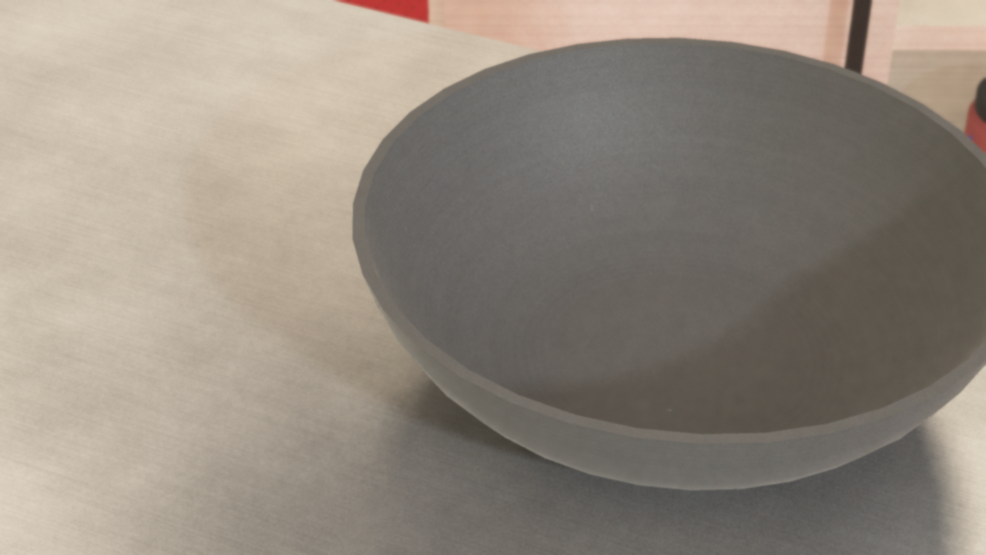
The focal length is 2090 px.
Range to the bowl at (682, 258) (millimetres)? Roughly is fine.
556
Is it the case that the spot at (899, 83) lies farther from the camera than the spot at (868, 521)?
Yes.
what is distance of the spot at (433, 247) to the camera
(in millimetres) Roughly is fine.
529
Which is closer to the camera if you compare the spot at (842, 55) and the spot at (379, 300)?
spot at (379, 300)
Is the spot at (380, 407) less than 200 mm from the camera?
No.
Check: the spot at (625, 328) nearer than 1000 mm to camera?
Yes.
